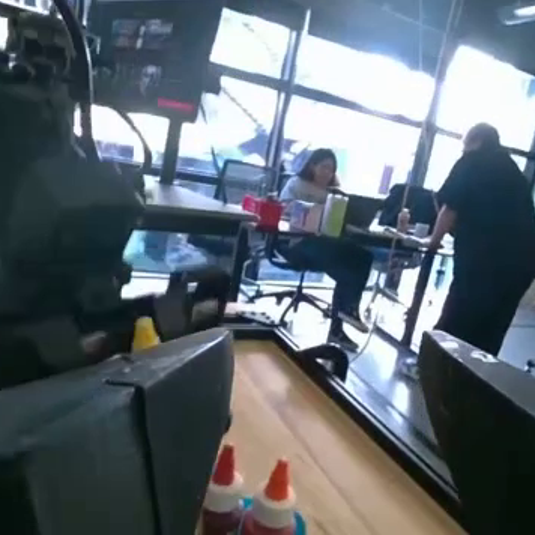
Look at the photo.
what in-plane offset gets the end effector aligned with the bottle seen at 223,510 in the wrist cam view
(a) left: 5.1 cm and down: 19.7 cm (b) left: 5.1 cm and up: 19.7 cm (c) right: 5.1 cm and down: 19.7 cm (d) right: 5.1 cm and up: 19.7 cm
(a) left: 5.1 cm and down: 19.7 cm
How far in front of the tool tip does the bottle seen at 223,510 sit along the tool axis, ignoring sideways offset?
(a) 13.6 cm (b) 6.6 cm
(a) 13.6 cm
